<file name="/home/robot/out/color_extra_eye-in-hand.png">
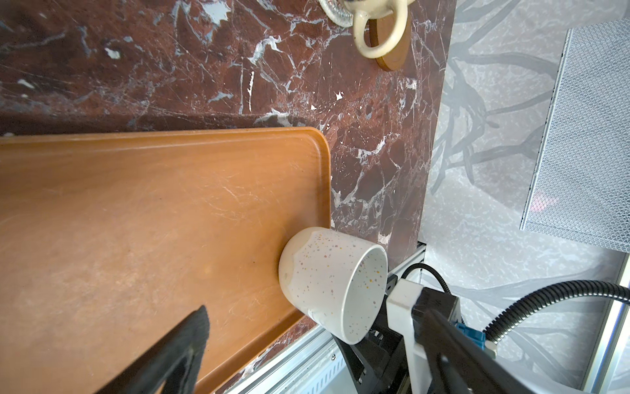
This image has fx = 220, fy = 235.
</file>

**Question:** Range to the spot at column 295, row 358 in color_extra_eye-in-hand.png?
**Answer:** approx. 31.3 cm

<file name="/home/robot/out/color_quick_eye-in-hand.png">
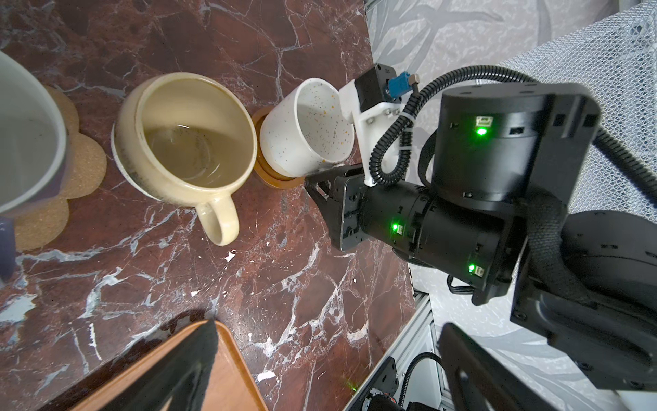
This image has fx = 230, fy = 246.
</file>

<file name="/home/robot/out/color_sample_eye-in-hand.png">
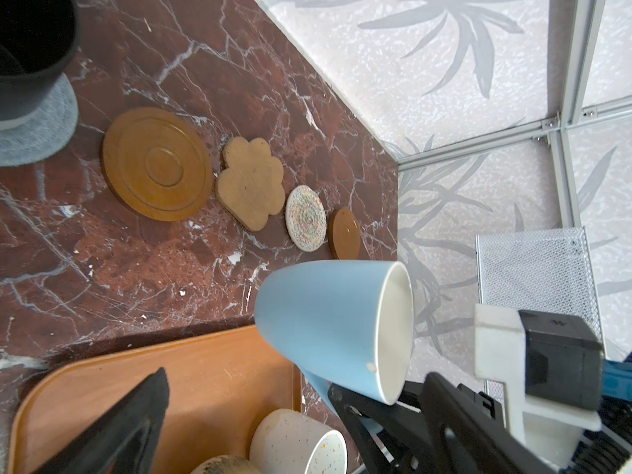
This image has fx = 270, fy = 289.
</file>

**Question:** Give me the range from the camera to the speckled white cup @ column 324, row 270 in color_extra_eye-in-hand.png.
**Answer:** approx. 20.5 cm

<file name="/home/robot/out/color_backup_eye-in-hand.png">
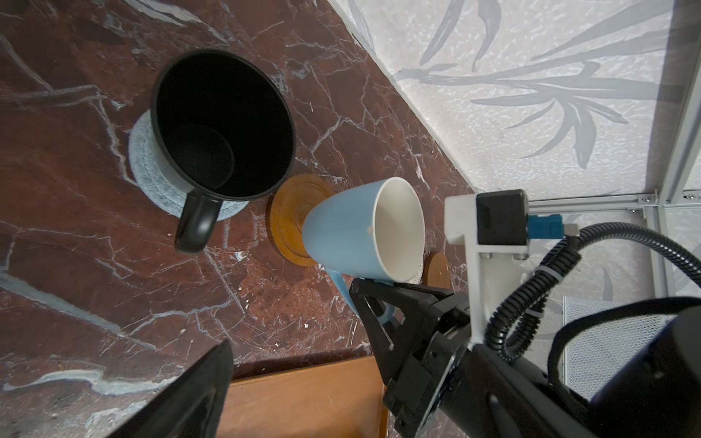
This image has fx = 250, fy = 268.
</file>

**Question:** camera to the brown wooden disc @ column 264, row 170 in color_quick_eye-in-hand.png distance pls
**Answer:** approx. 30.7 cm

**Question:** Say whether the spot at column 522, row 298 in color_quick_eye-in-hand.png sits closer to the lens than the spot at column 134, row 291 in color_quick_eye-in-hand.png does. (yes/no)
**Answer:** yes

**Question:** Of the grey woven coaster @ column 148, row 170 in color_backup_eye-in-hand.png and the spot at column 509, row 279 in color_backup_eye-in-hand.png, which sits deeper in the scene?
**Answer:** the grey woven coaster @ column 148, row 170 in color_backup_eye-in-hand.png

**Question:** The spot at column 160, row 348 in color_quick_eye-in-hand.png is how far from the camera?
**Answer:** approx. 22.0 cm

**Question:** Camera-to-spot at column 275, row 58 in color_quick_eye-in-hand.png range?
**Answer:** approx. 33.9 cm

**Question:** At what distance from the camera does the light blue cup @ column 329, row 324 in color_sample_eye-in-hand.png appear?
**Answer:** approx. 16.6 cm

